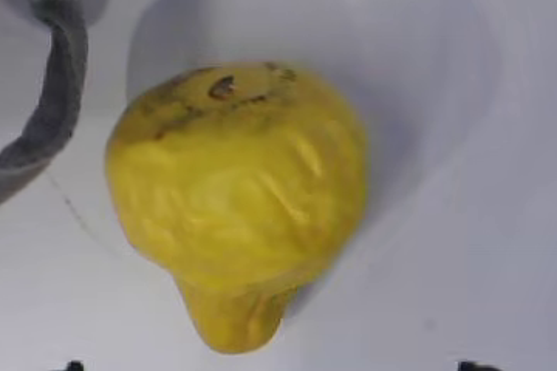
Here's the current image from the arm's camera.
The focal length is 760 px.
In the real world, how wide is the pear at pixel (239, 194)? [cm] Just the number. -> 6.8
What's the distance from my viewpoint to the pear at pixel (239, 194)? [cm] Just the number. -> 18.8
